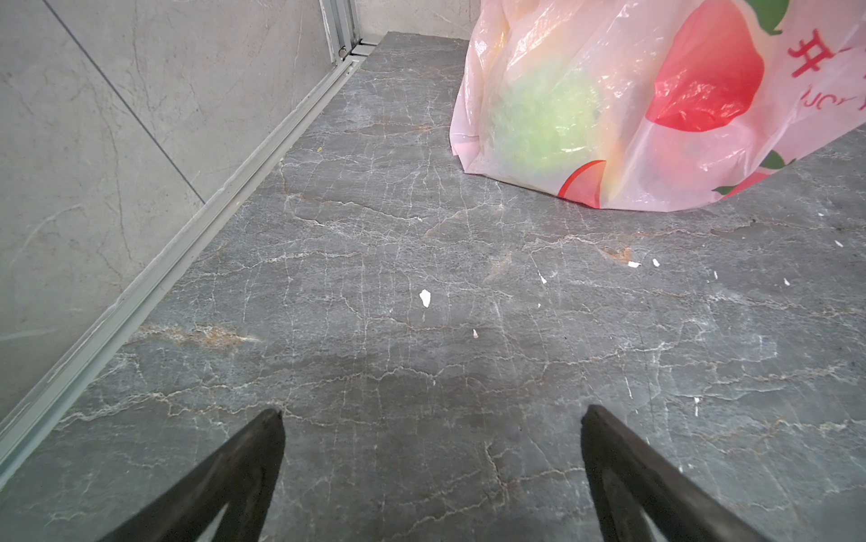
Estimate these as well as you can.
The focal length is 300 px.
### Please check if the bumpy green ball located at (x=542, y=109)'s width goes beyond 10 cm. Answer yes or no.
no

### How far is the plastic bag located at (x=642, y=104) from the bumpy green ball located at (x=542, y=109)? Measure in cm.
~5.0 cm

